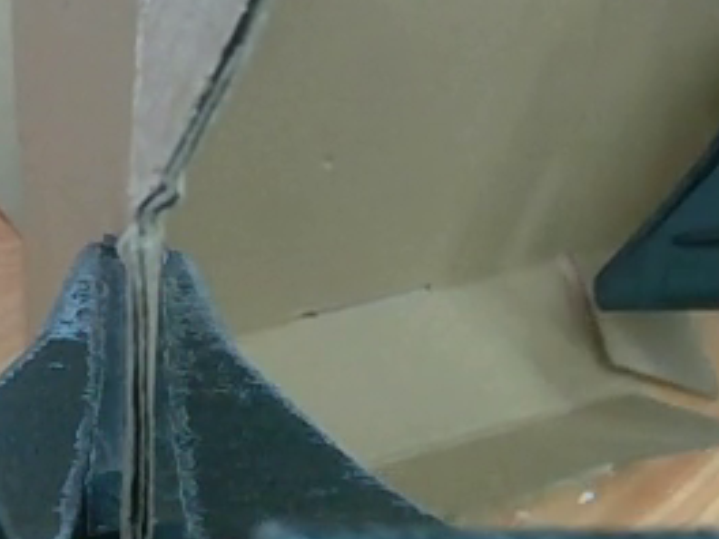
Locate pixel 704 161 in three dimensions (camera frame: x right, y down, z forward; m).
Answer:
(0.111, -0.037, 0.411)

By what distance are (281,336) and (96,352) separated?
0.337m

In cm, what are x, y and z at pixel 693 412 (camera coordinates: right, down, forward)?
(12.3, 5.2, 48.3)

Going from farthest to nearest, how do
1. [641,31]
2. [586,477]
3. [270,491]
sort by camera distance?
1. [586,477]
2. [641,31]
3. [270,491]

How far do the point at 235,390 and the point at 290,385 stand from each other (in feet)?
1.097

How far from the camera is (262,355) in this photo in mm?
435

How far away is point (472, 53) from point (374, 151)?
0.046 metres

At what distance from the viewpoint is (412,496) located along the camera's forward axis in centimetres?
41.9

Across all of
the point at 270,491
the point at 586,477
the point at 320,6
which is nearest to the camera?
the point at 270,491

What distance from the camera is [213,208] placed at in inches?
15.31

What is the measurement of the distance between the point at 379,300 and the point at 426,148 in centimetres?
7.0

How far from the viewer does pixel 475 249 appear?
0.464 metres

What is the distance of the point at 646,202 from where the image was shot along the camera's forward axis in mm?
471

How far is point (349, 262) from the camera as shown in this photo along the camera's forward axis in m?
0.439

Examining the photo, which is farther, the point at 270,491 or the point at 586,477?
the point at 586,477

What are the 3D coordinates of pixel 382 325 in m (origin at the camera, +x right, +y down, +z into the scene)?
(0.007, 0.020, 0.456)

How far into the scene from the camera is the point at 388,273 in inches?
17.81

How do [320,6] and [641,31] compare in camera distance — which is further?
[641,31]

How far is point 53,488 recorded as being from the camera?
7.7 centimetres

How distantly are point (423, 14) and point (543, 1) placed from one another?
4.4 centimetres

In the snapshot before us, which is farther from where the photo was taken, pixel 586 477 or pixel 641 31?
pixel 586 477

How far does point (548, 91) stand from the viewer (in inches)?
16.68

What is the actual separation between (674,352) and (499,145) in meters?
0.123
